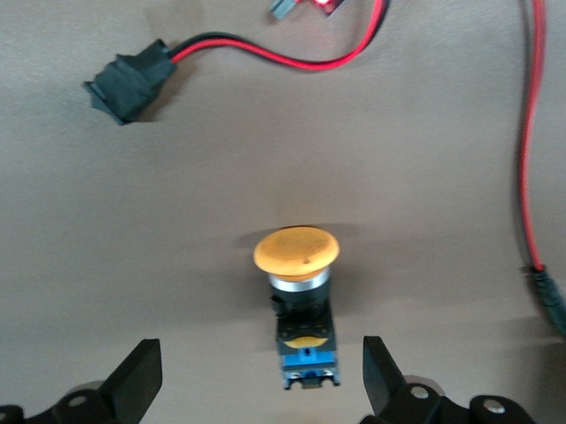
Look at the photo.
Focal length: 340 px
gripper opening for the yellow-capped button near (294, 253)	4 cm
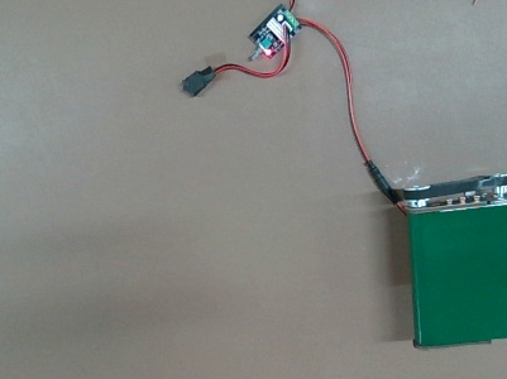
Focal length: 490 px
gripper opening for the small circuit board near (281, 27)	4 cm
